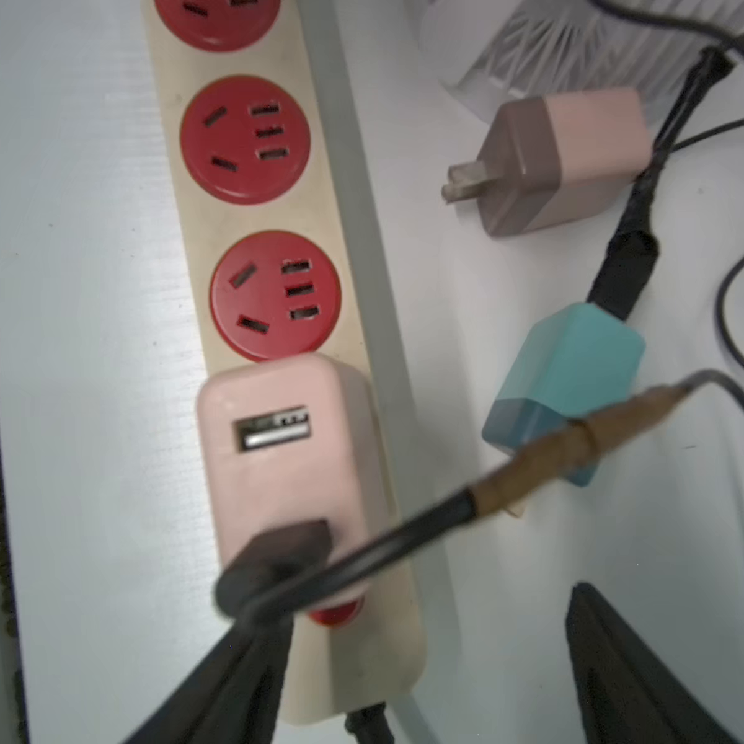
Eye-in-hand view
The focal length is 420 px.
Question: Which edge should a side-to-side scan start from, right or left, if the pink adapter at (287, 451) is meant to come ahead of the pink-brown adapter at (558, 162)?
Answer: left

Question: Sweeping the gripper from the image's left edge toward its right edge, which object does it meet first, the teal adapter at (563, 379) or the pink adapter at (287, 451)?
Answer: the pink adapter

Question: Suppose the arm on whichever side of the frame is closer handles the teal adapter at (563, 379). Is that the right-side arm?
Answer: yes

Question: If the photo is trimmed a little at a time from the bottom, which of the pink-brown adapter at (558, 162) or the pink adapter at (287, 451) gets cut off first?
Answer: the pink adapter

